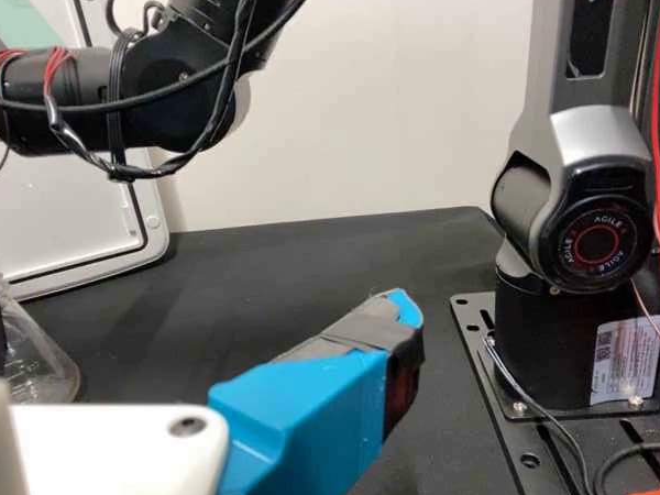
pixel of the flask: (x=21, y=364)
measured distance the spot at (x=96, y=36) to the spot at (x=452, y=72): 436 millimetres
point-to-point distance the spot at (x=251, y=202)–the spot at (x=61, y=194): 250 millimetres
